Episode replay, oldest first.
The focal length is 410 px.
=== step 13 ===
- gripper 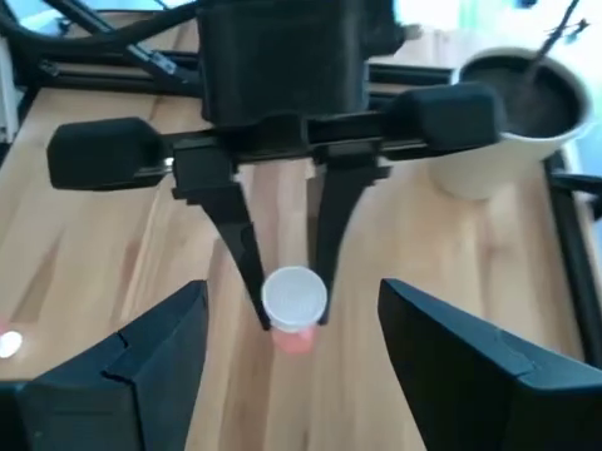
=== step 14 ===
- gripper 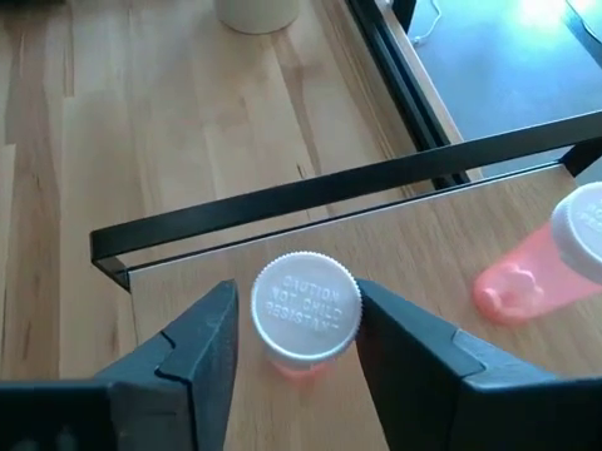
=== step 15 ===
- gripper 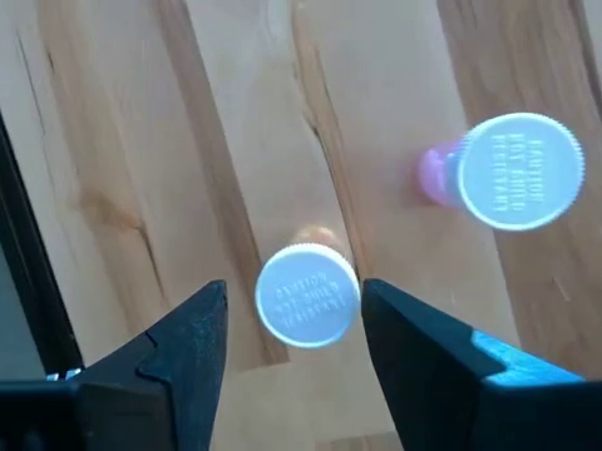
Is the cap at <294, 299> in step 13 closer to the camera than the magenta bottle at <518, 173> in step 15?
Nope
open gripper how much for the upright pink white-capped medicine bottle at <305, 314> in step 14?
Approx. 26 millimetres
